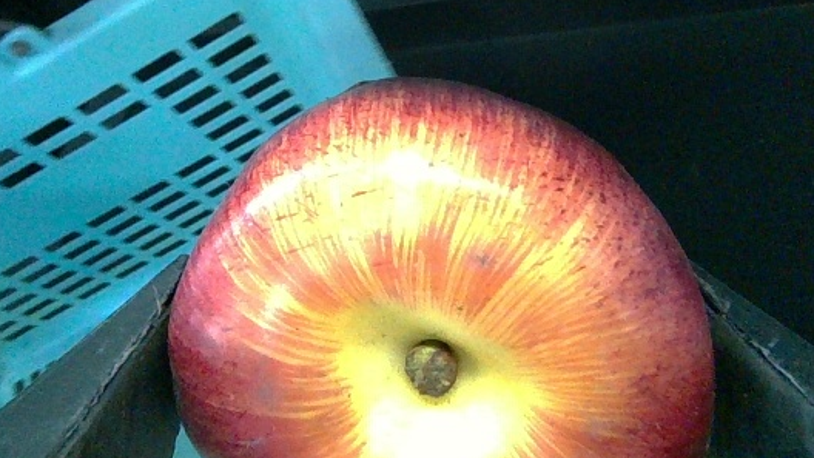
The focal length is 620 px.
Would the hand remain short of the basket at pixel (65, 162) following a 0.3m forward move along its axis? Answer: no
To get my fingers lined up with the basket, which way and how far do I move sideways? (Unit: m) Roughly is fine. Answer: Should be 0.16m to the left.
